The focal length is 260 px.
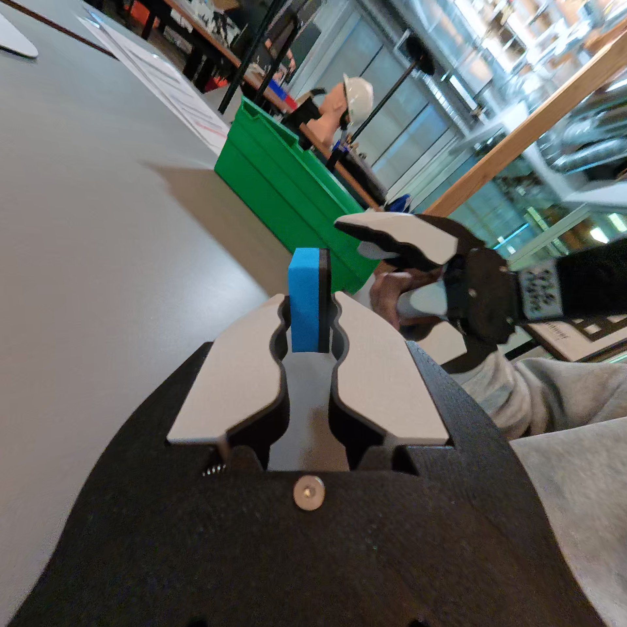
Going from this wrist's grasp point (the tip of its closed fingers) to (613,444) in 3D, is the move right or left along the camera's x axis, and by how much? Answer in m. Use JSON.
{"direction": "right", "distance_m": 0.273}

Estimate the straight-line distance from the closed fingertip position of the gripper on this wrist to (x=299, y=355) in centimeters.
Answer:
12.4

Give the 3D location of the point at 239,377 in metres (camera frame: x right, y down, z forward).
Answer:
(-0.022, 0.019, 0.080)

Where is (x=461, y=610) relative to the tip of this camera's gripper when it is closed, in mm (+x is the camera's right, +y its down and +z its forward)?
(23, 52, -107)

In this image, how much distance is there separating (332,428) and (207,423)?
3.5cm

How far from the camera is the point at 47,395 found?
112 millimetres

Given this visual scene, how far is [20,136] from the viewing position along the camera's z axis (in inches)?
7.39

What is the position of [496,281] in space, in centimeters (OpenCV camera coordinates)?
(14.0, -2.5, 20.1)

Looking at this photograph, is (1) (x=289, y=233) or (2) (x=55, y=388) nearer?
(2) (x=55, y=388)

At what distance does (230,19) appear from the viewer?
3.766 metres

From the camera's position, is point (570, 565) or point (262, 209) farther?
point (262, 209)

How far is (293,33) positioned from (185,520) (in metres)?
1.618

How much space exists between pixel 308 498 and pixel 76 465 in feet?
0.360

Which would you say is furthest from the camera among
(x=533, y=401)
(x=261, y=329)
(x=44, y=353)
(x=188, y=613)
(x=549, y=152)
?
(x=549, y=152)

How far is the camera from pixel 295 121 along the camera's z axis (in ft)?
9.965

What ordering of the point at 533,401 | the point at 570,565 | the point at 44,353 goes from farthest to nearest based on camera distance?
the point at 533,401 → the point at 570,565 → the point at 44,353

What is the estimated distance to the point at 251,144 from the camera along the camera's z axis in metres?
0.359

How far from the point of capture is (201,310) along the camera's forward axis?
20.5 centimetres

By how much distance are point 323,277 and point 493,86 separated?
5.631 meters

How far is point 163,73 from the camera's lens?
51.5cm

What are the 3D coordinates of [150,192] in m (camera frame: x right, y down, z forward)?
(-0.158, -0.117, 0.254)

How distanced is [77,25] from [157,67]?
0.528 feet

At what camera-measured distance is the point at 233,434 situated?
0.064 meters

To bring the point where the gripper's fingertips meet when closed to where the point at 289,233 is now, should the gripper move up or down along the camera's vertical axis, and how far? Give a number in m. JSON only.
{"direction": "up", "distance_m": 0.110}

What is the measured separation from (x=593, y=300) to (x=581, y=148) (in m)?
4.511

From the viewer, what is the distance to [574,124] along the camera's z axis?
2.820 metres
